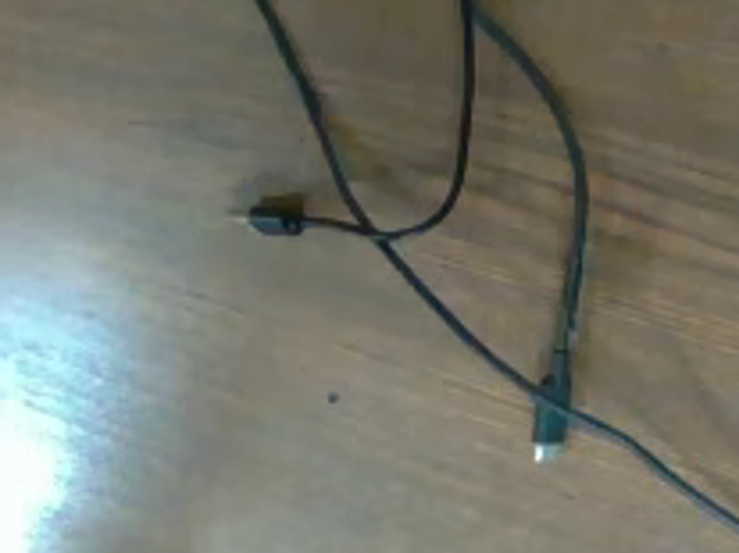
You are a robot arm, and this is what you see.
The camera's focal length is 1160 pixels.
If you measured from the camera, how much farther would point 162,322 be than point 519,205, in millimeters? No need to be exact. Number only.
71
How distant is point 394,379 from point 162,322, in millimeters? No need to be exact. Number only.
103
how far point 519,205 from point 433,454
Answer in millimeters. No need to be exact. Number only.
101
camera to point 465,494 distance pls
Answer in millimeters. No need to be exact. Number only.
440
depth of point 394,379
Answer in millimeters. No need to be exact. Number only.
445
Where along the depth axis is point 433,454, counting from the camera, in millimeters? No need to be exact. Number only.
443
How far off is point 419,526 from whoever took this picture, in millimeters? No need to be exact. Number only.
450
